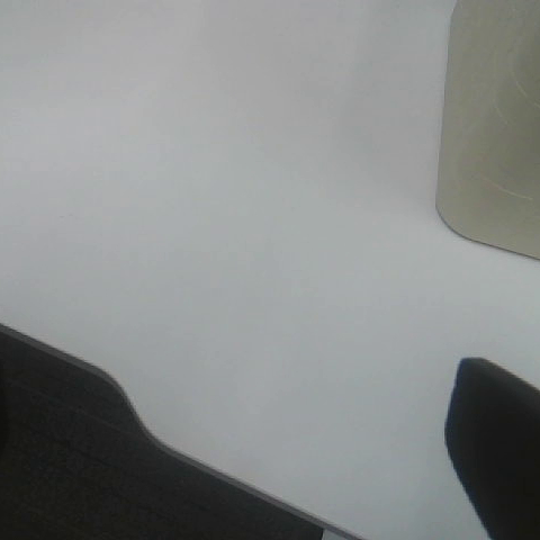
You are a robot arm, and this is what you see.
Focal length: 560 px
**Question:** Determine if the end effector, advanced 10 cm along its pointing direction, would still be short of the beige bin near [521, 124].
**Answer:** Yes.

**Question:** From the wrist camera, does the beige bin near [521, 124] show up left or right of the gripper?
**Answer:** Right.

